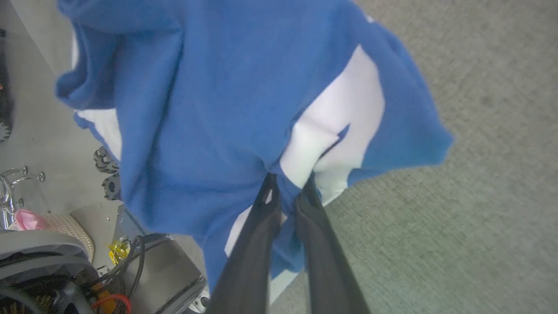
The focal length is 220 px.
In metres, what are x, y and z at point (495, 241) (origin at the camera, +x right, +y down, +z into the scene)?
(0.081, 0.032, 0.077)

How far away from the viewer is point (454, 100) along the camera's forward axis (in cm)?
7.8

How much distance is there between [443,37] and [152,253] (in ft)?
1.313

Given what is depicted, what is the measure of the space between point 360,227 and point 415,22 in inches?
3.43

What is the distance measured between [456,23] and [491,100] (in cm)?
3.1

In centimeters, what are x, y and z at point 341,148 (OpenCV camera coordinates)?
(2.4, -0.3, 8.2)

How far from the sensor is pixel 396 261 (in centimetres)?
9.2

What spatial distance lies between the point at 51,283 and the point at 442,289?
0.355 m

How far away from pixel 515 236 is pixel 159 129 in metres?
0.153

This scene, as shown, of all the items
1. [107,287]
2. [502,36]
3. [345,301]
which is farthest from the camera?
[107,287]

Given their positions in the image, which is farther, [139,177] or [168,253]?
[168,253]

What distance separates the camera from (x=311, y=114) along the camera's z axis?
0.282ft

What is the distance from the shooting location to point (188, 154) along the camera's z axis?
0.100m

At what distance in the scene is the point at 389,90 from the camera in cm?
7.4

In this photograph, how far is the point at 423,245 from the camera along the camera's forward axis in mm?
87

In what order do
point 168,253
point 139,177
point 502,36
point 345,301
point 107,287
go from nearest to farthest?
point 345,301 < point 502,36 < point 139,177 < point 107,287 < point 168,253

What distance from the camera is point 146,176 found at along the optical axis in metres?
0.109

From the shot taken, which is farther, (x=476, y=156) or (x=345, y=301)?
(x=476, y=156)

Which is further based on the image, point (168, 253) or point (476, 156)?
point (168, 253)

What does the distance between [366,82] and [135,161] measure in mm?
107

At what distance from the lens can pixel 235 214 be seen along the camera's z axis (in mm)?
111

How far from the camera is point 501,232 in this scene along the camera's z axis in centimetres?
7.6

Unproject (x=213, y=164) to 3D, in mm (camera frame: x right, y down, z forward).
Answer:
(-30, 3, 99)
